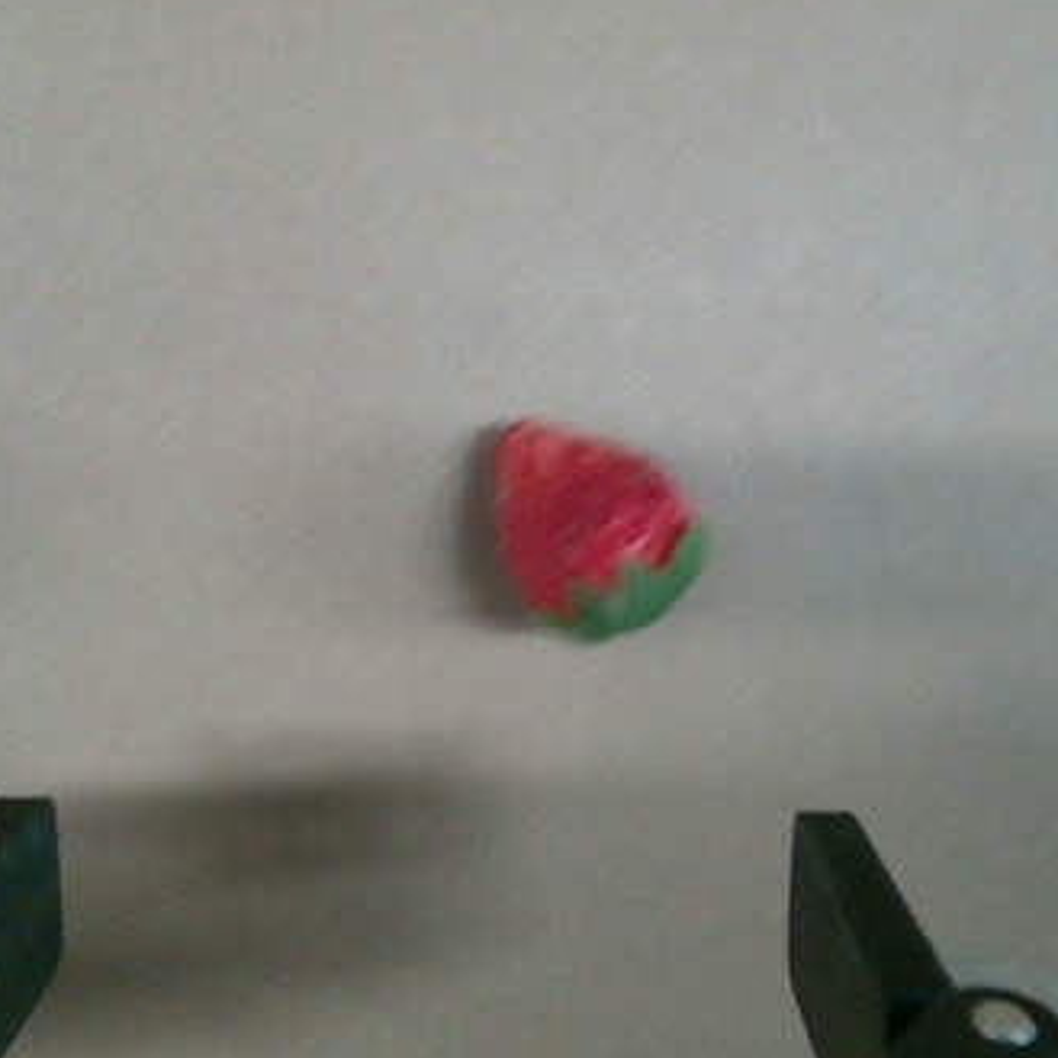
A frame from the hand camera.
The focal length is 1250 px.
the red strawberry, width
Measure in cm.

~3.2 centimeters

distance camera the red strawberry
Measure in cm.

~18.7 centimeters

